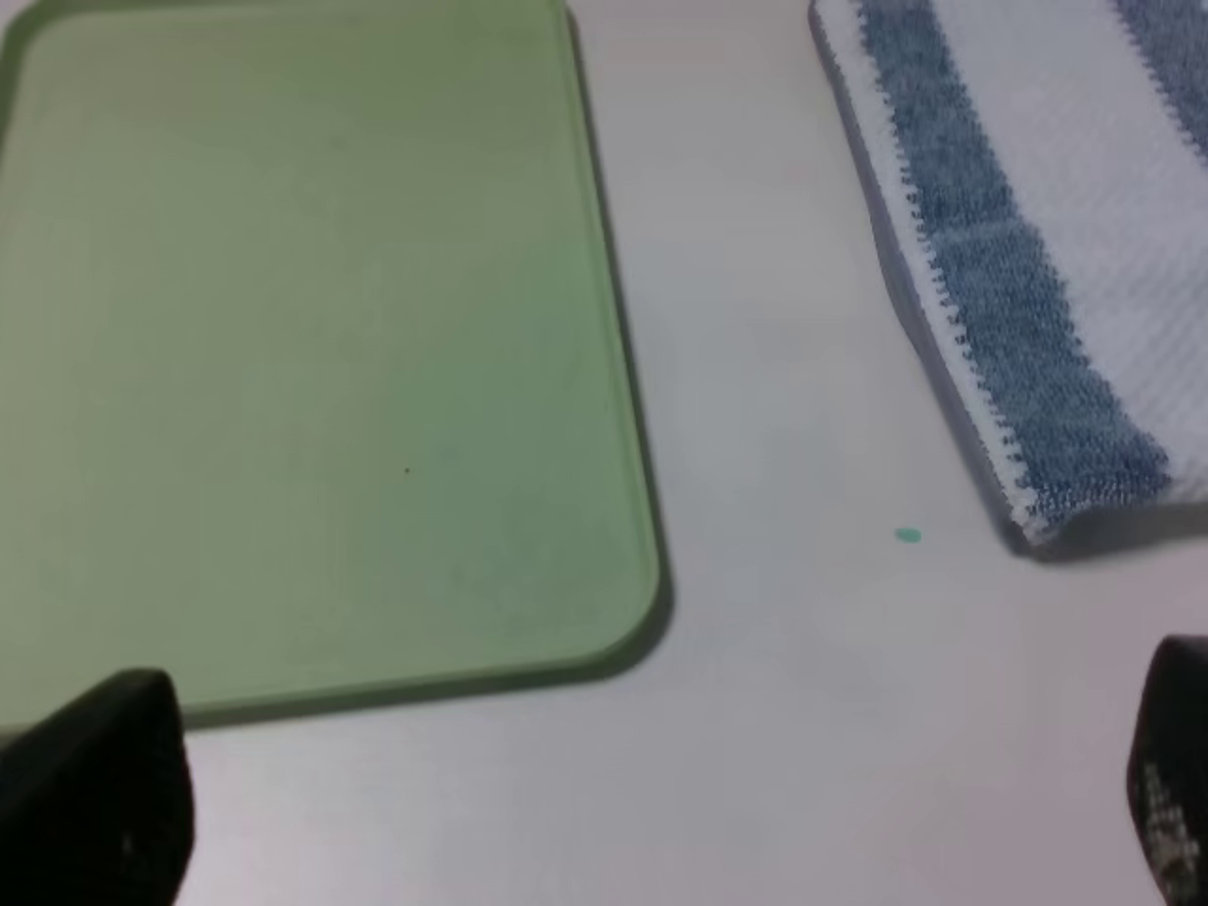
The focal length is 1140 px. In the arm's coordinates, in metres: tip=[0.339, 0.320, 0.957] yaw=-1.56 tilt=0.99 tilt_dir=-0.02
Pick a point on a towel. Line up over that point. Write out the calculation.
Towel: at (1020, 248)
Going straight down, the gripper lands: below the image
Offset right in the image ≈ 0.164 m
Offset up in the image ≈ 0.265 m
Image right, in the arm's axes = (cos(yaw), sin(yaw)) = (cos(-1.56), sin(-1.56)) = (0.011, -1.000)
Image up, in the arm's axes = (-sin(yaw), cos(yaw)) = (1.000, 0.011)
Move = offset right × image right + offset up × image up = 0.164 × (0.011, -1.000) + 0.265 × (1.000, 0.011) = (0.267, -0.161) m
Target = tip + move = (0.339, 0.320) + (0.267, -0.161) = (0.606, 0.159) m
Length of the move = √(0.267² + (-0.161)²) = 0.312 m
Lined up already (within 0.02 m)? 0.312 ≥ 0.02, so no
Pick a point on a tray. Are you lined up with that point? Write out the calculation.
Tray: at (304, 340)
Going straight down, the gripper lands: below the image
Offset right in the image ≈ -0.110 m
Offset up in the image ≈ 0.243 m
Image right, in the arm's axes = (cos(yaw), sin(yaw)) = (cos(-1.56), sin(-1.56)) = (0.011, -1.000)
Image up, in the arm's axes = (-sin(yaw), cos(yaw)) = (1.000, 0.011)
Move = offset right × image right + offset up × image up = -0.110 × (0.011, -1.000) + 0.243 × (1.000, 0.011) = (0.242, 0.113) m
Target = tip + move = (0.339, 0.320) + (0.242, 0.113) = (0.581, 0.433) m
Length of the move = √(0.242² + 0.113²) = 0.267 m
Lined up (within 0.02 m)? 0.267 ≥ 0.02, so no
